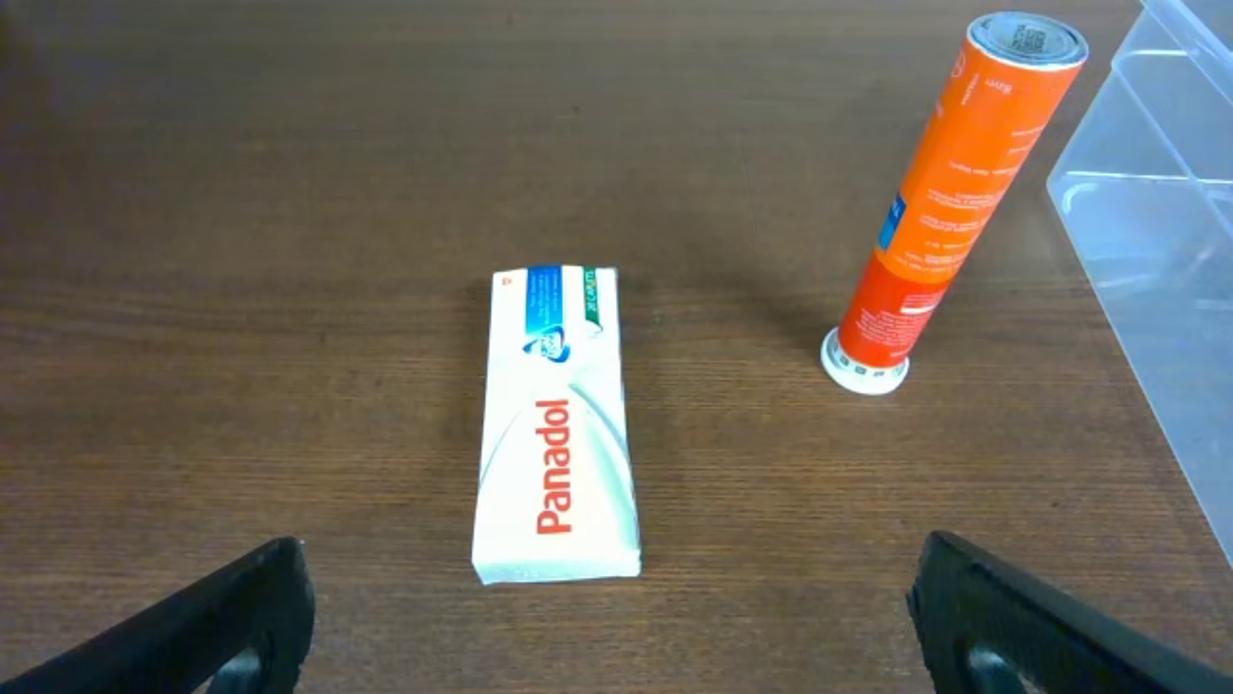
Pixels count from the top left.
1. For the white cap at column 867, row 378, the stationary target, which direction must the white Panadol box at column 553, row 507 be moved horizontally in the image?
right
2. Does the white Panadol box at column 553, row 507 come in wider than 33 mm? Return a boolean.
true
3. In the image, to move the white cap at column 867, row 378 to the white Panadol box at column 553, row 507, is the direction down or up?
down
